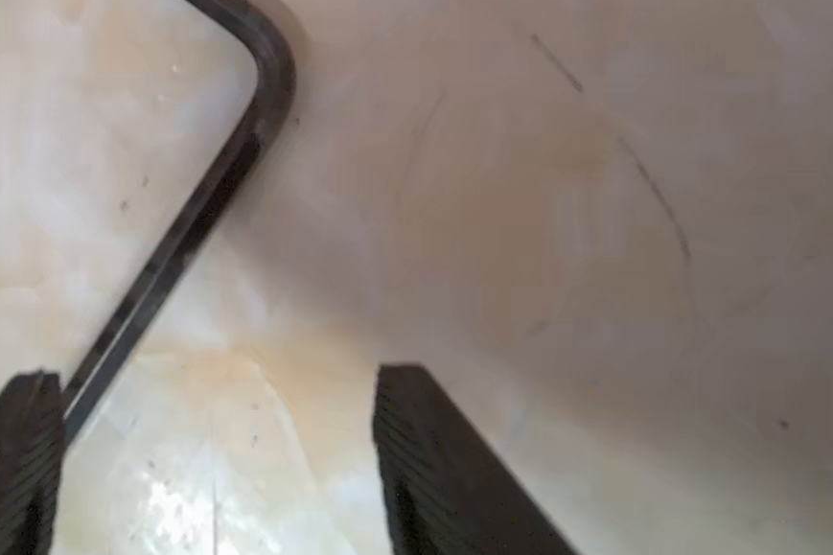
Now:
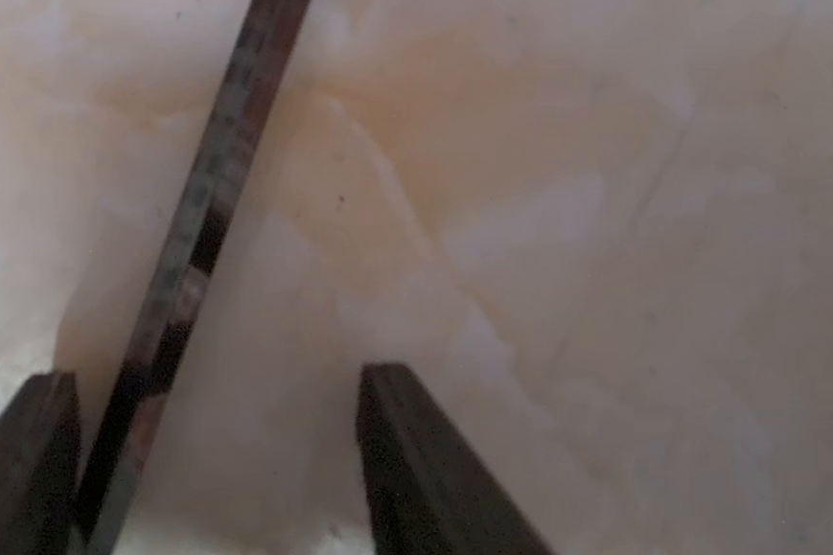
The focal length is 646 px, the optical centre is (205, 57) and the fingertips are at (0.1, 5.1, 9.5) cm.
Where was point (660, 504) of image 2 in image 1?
out of view
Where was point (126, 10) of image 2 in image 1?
[122, 278]
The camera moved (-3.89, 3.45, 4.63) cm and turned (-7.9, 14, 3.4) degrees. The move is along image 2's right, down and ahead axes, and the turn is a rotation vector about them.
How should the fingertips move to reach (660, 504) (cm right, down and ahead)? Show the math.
Same point in image 1: out of view, so can't triangulate
Depth ~ 9.0 cm
Right of the camera ~ 6.4 cm
Down from the camera ~ 5.9 cm
From the fingertips = (right, down, depth) - fingertips = (6.4, 5.9, 9.0) - (0.1, 5.1, 9.5) = (6.3, 0.8, -0.5) cm
Between the fingers? no
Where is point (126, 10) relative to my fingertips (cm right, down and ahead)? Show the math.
Same point in image 1: (122, 278)
Lens distortion: small, but non-square pixels can throw off triangulation
Depth ~ 9.3 cm
Right of the camera = (x - centre x) * depth / focal length = (126 - 205) * 9.3 / 646 = -1.1 cm
Down from the camera = (y - centre y) * depth / focal length = (10 - 57) * 9.3 / 646 = -0.7 cm
From the fingertips = (right, down, depth) - fingertips = (-1.1, -0.7, 9.3) - (0.1, 5.1, 9.5) = (-1.2, -5.8, -0.2) cm
Between the fingers? no
